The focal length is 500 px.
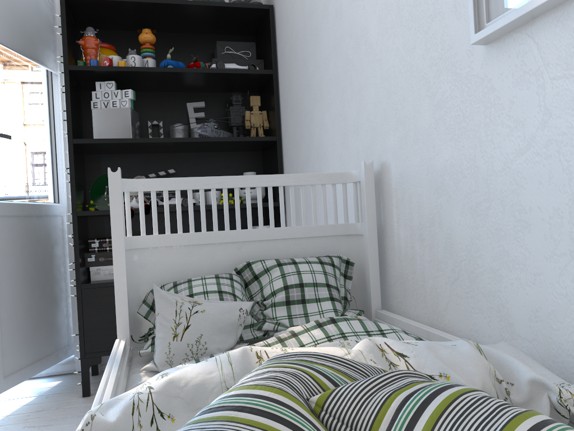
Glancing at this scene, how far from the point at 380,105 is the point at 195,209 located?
113cm

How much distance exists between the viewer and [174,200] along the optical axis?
7.37 feet

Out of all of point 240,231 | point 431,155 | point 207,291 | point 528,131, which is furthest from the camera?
point 240,231

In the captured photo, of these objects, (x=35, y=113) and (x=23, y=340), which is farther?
(x=35, y=113)

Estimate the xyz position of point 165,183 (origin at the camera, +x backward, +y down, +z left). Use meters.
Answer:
(-1.28, -0.09, 0.31)

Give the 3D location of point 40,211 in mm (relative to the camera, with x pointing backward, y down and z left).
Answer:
(-2284, -38, 1135)

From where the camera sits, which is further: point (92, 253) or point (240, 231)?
point (92, 253)

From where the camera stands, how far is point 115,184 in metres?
1.14

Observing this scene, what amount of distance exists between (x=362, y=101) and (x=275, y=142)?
3.10 feet

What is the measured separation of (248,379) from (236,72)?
1.95 m

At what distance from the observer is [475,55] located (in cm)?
91

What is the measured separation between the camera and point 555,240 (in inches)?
29.6

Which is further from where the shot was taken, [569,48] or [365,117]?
[365,117]

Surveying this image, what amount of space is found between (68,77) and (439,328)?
178 cm

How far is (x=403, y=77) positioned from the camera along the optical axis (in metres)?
1.17

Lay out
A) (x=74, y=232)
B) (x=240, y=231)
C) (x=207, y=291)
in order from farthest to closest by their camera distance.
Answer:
(x=74, y=232), (x=240, y=231), (x=207, y=291)

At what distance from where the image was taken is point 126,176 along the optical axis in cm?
243

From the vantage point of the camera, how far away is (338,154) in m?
1.61

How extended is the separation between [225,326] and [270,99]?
1.53 metres

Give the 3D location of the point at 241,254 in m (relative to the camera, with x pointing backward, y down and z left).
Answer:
(-1.33, 0.09, 0.12)

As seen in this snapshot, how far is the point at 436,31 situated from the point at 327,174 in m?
0.49

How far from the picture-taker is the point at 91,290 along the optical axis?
207 cm

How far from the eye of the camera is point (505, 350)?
747 millimetres
